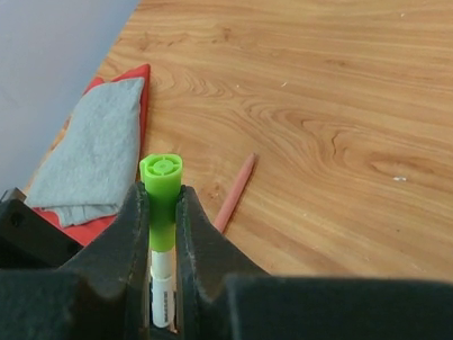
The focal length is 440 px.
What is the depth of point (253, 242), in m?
0.396
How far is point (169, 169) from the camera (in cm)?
13.1
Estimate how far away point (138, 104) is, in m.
0.598
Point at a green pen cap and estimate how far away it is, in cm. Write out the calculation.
Pixel: (161, 170)
Endpoints: (161, 154), (161, 251)
Size in pixels = 251 - 154 = 97 px
Physical size ≈ 3.1 cm
Distance = focal length · physical size / size in pixels = 440 · 3.1 / 97 = 14.1 cm
